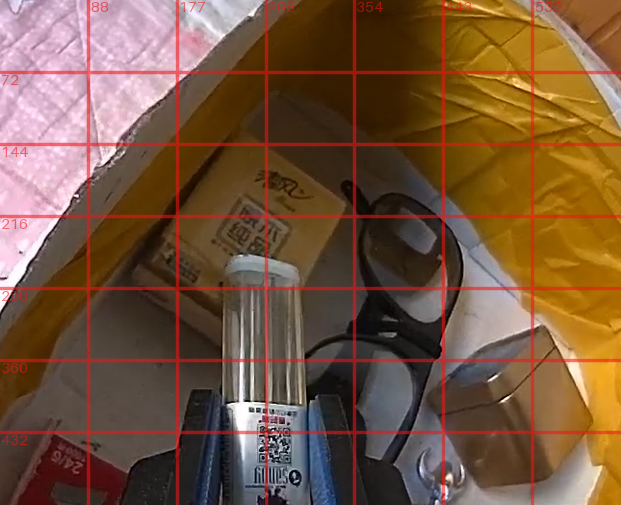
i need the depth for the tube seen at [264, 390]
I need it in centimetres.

12.1 cm

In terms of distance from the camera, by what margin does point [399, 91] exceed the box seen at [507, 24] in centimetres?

4.4 cm

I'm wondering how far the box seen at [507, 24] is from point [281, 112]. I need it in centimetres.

10.9 cm

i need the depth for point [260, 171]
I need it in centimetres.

22.4 cm

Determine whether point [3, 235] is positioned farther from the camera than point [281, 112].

No

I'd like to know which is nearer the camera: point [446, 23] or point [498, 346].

Point [446, 23]

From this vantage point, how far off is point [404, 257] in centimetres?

26.6 cm

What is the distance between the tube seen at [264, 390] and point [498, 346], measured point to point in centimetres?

16.8 cm

